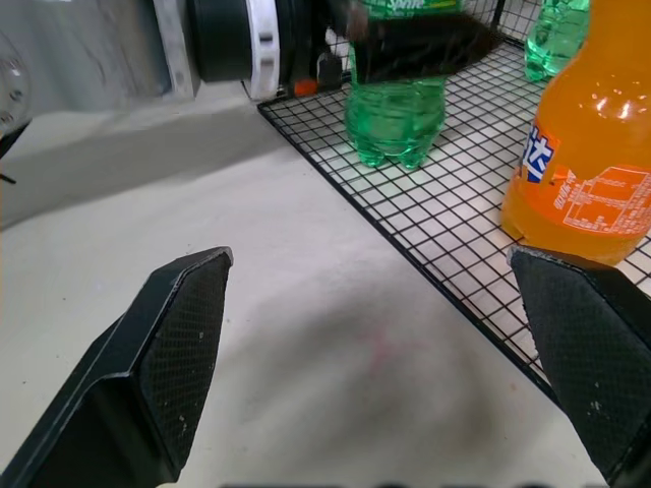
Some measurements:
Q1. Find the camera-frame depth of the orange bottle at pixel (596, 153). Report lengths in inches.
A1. ~5.8 inches

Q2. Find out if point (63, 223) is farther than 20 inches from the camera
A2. no

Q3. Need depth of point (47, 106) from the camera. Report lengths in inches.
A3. ~6.1 inches

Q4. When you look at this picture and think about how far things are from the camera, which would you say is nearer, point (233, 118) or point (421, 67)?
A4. point (421, 67)

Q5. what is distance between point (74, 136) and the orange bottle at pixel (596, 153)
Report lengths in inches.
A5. ~12.2 inches

